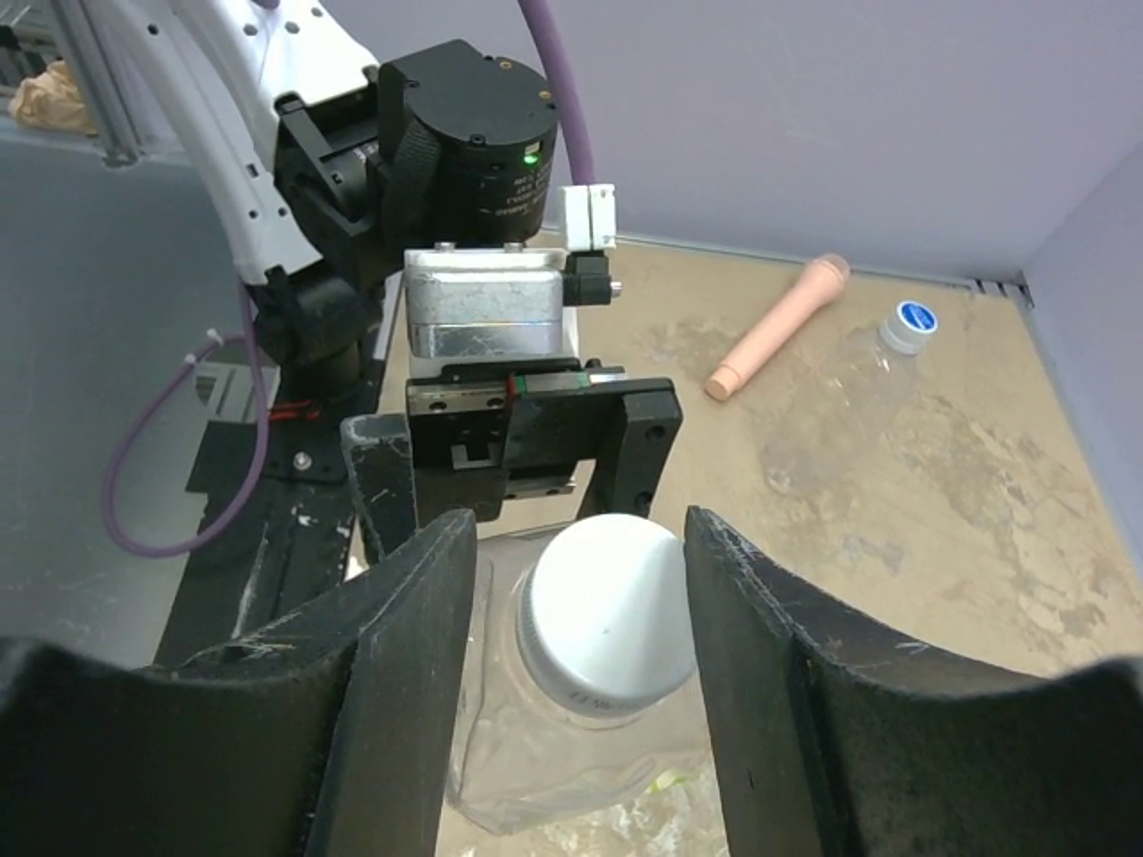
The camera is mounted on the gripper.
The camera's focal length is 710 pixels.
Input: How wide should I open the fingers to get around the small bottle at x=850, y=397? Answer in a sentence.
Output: The breadth of the small bottle at x=850, y=397 is about 9.0 centimetres.
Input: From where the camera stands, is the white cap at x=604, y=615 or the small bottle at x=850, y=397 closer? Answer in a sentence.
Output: Out of the white cap at x=604, y=615 and the small bottle at x=850, y=397, closest to the camera is the white cap.
